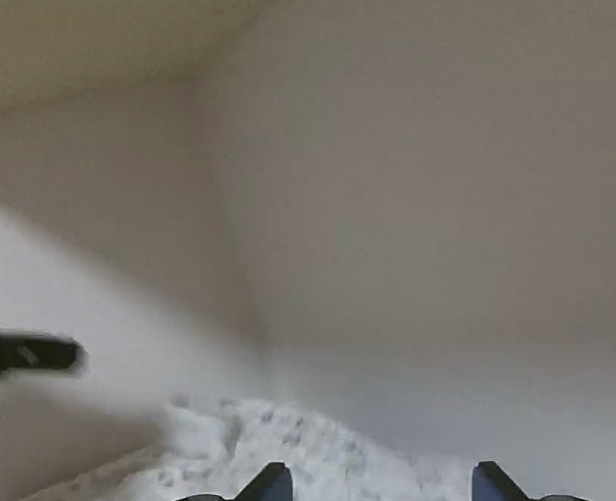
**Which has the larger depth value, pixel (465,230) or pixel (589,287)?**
pixel (465,230)

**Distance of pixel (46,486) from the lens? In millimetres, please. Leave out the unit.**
332

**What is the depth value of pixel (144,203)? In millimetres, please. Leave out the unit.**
402

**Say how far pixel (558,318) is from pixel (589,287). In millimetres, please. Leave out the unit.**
24

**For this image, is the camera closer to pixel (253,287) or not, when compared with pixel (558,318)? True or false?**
False

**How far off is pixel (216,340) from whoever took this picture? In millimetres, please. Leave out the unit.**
417

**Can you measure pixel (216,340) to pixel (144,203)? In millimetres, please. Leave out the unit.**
115

